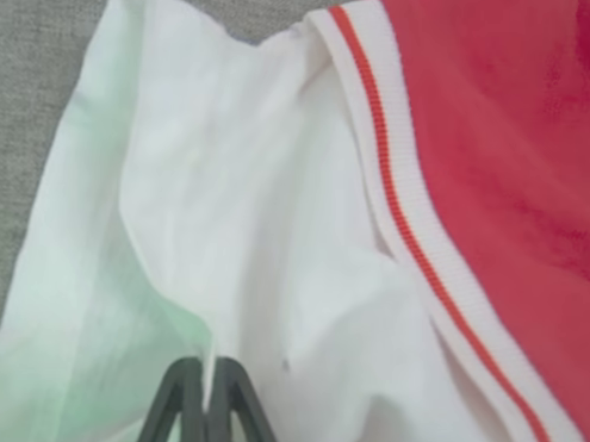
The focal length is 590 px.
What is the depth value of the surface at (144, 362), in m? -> I'd say 0.099 m.
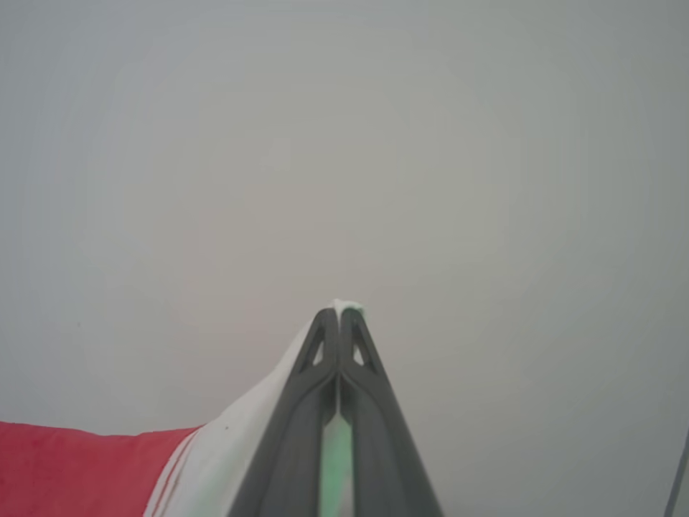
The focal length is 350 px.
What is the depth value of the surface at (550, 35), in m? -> I'd say 0.350 m.
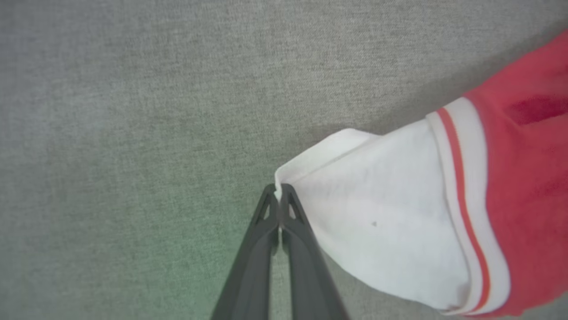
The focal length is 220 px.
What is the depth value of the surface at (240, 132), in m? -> I'd say 0.121 m.
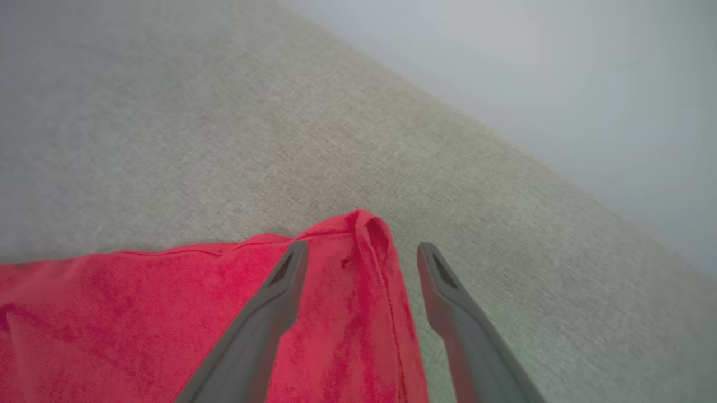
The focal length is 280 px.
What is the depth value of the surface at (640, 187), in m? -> I'd say 0.283 m.
